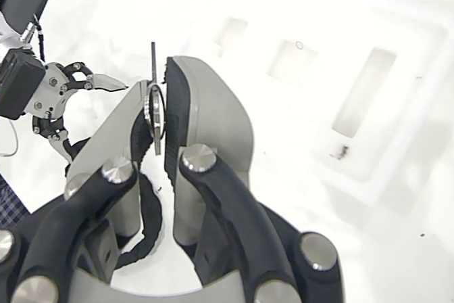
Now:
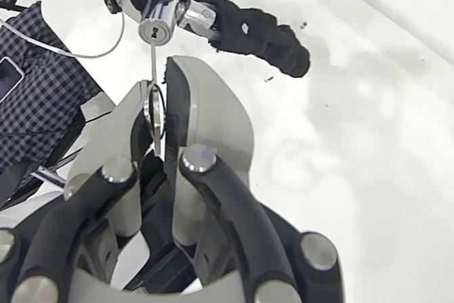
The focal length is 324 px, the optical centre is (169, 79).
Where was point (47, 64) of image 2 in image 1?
[1, 202]
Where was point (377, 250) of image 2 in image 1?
out of view
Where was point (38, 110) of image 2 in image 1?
out of view
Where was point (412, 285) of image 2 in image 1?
out of view
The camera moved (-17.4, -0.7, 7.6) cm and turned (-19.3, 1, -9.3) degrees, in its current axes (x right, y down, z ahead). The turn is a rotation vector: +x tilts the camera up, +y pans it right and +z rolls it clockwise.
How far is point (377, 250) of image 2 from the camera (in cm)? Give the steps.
Same point in image 1: out of view, so can't triangulate
Estimated depth ≈ 36.6 cm
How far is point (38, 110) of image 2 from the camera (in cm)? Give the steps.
Same point in image 1: out of view, so can't triangulate
Estimated depth ≈ 78.2 cm
